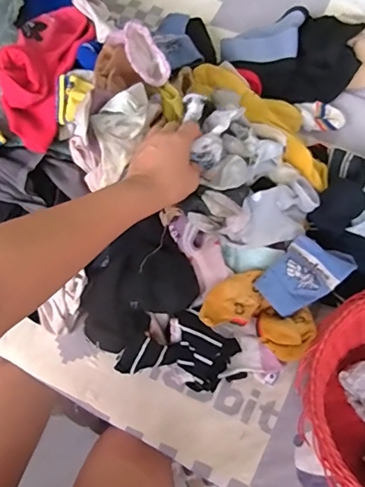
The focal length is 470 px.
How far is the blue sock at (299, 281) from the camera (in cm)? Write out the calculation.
Opposite edges: (279, 315), (346, 254)
Actual size ≈ 11.2 cm
Size in the image = sqrt((346 - 279)^2 + (315 - 254)^2) = 91 px
Depth = focal length * actual size / size in the image = 470 * 11.2 / 91 = 57.8 cm
